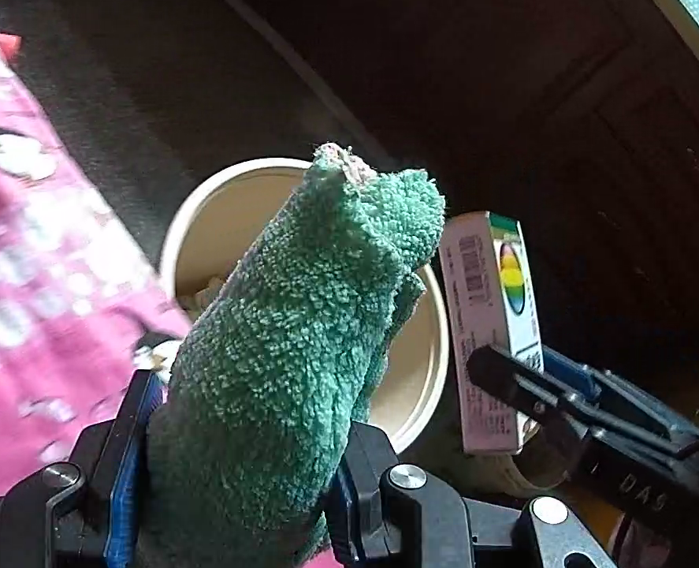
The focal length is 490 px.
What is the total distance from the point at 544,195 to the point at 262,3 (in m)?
0.829

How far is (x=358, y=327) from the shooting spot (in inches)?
3.58

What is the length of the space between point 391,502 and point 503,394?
127mm

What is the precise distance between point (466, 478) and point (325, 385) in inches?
32.42

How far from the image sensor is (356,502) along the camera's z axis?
77 millimetres

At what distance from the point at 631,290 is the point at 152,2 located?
133.3 cm

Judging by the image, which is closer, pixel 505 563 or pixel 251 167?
pixel 505 563

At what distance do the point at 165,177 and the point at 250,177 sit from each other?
54.7 cm

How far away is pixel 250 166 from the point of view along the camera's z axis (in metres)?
0.388

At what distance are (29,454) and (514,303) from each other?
21.8cm

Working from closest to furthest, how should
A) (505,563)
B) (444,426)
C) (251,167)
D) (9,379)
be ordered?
(505,563) → (9,379) → (251,167) → (444,426)

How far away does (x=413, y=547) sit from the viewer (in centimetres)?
6.7

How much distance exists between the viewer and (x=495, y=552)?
0.238 ft

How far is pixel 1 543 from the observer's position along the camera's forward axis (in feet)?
0.163

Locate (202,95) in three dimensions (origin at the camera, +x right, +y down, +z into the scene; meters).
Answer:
(-0.313, -0.421, 0.988)

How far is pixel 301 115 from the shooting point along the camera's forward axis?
1.116m

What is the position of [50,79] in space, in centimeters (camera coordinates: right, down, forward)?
(-59.7, -43.1, 79.9)

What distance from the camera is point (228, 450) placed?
79mm

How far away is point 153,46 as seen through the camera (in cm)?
97.2

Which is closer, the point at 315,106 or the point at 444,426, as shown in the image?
the point at 444,426

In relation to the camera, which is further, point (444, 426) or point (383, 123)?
point (383, 123)

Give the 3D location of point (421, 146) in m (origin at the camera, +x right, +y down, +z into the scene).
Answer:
(0.173, -0.309, 1.079)

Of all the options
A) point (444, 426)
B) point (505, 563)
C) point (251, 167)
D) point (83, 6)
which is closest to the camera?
point (505, 563)
